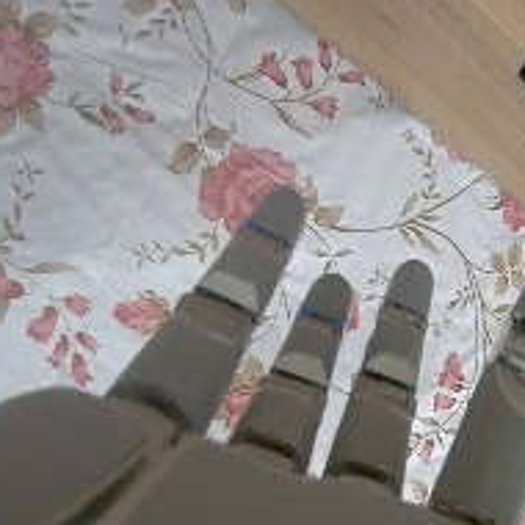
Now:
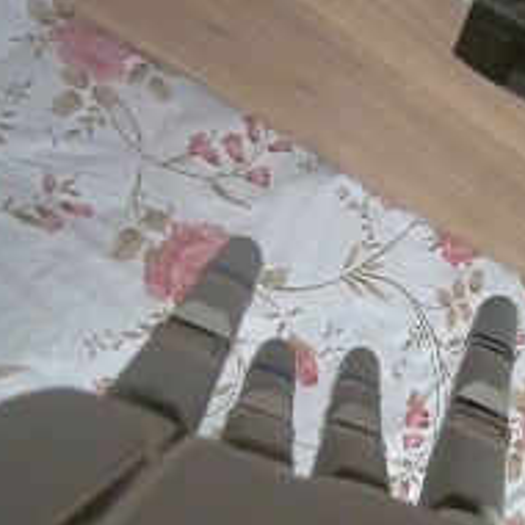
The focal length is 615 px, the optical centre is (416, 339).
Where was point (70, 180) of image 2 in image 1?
[136, 84]
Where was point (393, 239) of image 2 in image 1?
[455, 192]
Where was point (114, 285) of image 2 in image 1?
[168, 199]
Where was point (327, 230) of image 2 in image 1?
[388, 173]
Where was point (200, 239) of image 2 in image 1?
[258, 163]
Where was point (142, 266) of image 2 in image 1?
[197, 183]
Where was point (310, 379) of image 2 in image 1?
[353, 322]
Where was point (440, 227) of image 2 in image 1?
[505, 187]
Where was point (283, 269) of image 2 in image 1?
[338, 207]
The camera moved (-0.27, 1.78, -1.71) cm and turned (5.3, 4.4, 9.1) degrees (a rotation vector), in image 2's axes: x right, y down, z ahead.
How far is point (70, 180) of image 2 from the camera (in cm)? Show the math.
In image 1: (136, 84)
Lens distortion: small, but non-square pixels can throw off triangulation
Depth ≈ 50.9 cm
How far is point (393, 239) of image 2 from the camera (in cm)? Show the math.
In image 1: (455, 192)
Lens distortion: small, but non-square pixels can throw off triangulation
Depth ≈ 62.5 cm
